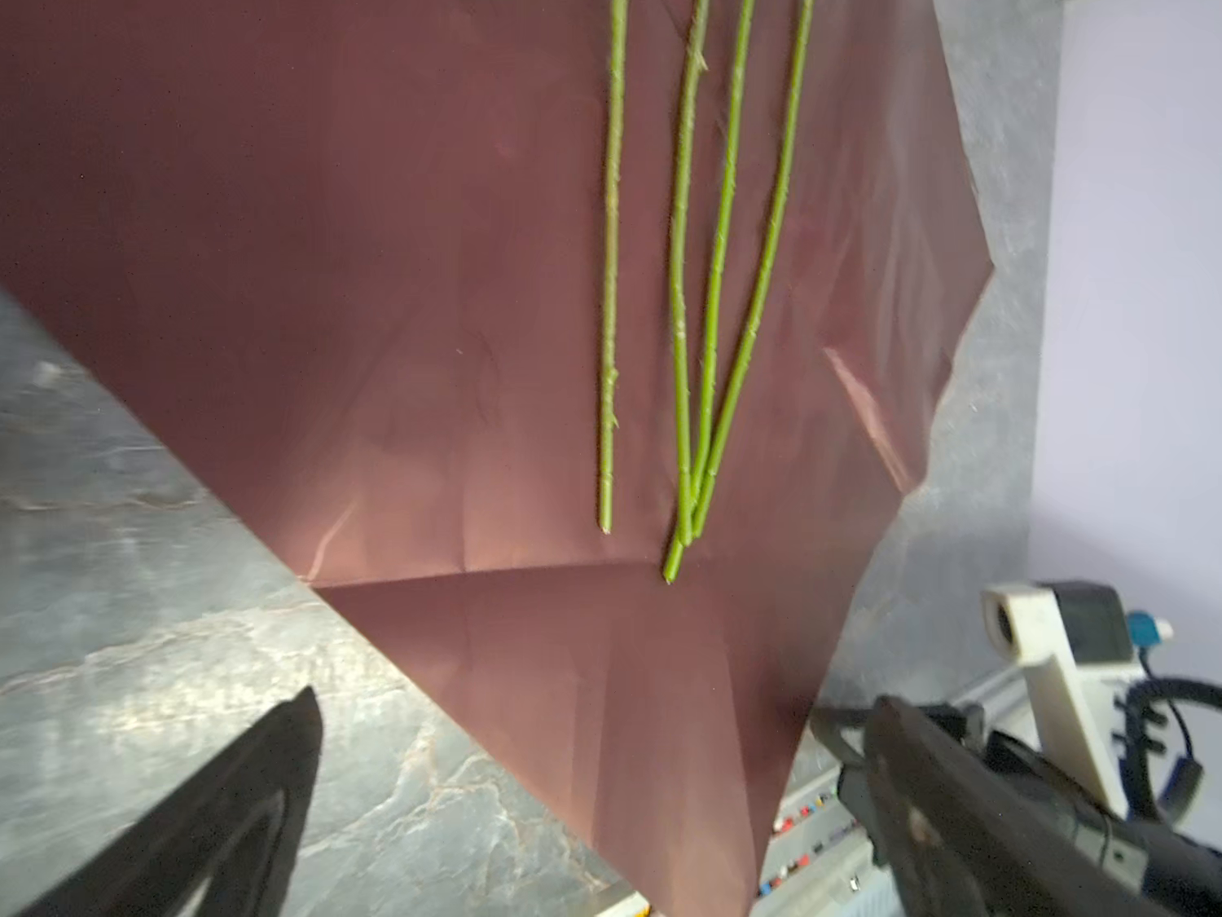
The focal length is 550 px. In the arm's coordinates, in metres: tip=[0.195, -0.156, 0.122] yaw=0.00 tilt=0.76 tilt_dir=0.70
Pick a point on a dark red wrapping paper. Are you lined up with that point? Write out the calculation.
Dark red wrapping paper: at (260, 154)
Going straight down, the gripper lands at: (376, 585)
Offset right in the image: about -0.033 m
Offset up in the image: about 0.121 m
Image right, in the arm's axes = (cos(yaw), sin(yaw)) = (cos(0.00), sin(0.00)) = (1.000, 0.000)
Image up, in the arm's axes = (-sin(yaw), cos(yaw)) = (0.000, 1.000)
Move = offset right * image right + offset up * image up = -0.033 * (1.000, 0.000) + 0.121 * (0.000, 1.000) = (-0.033, 0.121) m
New position = tip + move = (0.195, -0.156) + (-0.033, 0.121) = (0.162, -0.035) m
Length of the move = sqrt((-0.033)^2 + 0.121^2) = 0.125 m
Lined up (within 0.02 m)? 0.125 >= 0.02, so no
